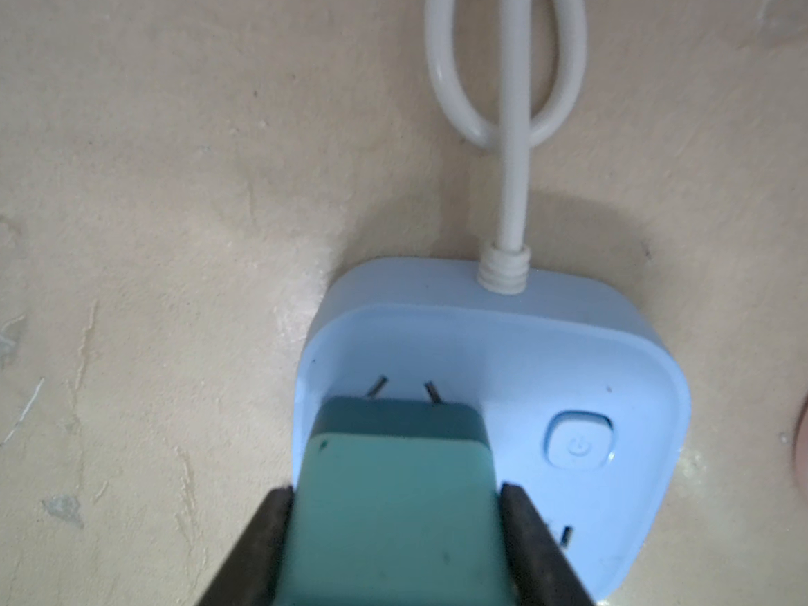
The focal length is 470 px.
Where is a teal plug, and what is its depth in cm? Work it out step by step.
Location: (393, 565)
Edge pixels: (286, 537), (503, 537)
Apparent size = 503 - 286 = 217 px
Real size ≈ 3.7 cm
Depth = focal length · real size / apparent size = 470 · 3.7 / 217 = 8.0 cm
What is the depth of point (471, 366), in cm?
10.7
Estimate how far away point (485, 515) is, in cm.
8.3
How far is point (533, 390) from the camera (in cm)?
10.8
